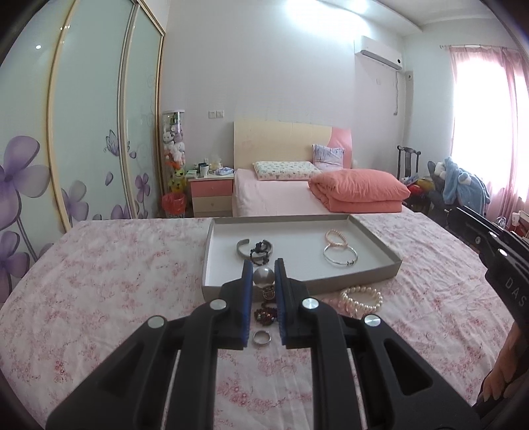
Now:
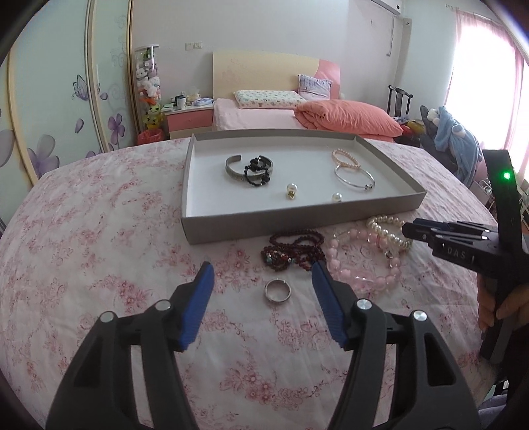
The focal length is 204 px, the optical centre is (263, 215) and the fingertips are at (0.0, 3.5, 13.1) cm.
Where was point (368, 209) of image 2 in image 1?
[345, 282]
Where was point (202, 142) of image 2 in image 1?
[220, 226]
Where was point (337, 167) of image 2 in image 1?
[326, 247]
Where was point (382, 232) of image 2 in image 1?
[347, 300]
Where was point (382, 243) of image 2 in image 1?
[348, 308]
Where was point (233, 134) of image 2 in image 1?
[244, 220]
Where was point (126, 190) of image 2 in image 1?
[158, 257]
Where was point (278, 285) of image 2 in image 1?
[262, 334]
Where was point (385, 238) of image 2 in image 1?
[350, 304]
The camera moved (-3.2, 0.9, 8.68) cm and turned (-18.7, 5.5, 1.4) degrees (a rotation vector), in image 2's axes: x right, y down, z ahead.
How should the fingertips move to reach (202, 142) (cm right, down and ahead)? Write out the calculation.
In image 1: (220, 226)
Lens distortion: too large to triangulate
Depth ≈ 31.0 cm
Right of the camera ≈ -10.0 cm
Down from the camera ≈ -12.1 cm
Offset = (right, down, depth) − fingertips = (-10.0, -12.1, 31.0) − (0.0, 3.5, 13.1) = (-10.0, -15.6, 17.9) cm
If I closed now, would that point be between the fingertips? no
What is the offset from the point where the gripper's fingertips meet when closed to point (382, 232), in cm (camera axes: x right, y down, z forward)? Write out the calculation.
In image 1: (347, 300)
Lens distortion: significant, but it mostly cancels in the depth
Corrected for the turn = (347, 300) rotated by (18.7, -5.5, -1.4) degrees = (321, 226)
Parallax in x = 321 − 382 = -61 px
Pixels from centre = 321 − 263 = 58 px
Depth = (focal length × move right − pixels from centre × move ahead) ÷ parallax = (204 × (-3.2) − 58 × 8.68) ÷ (-61) = (-652.8 − 503.44) ÷ (-61) = -1156.24 ÷ (-61) = 19.0 cm
Right of the camera ≈ 12.6 cm
Down from the camera ≈ 1.8 cm
Offset = (right, down, depth) − fingertips = (12.6, 1.8, 19.0) − (0.0, 3.5, 13.1) = (12.6, -1.7, 5.9) cm
If I closed now, would that point be between the fingertips? no
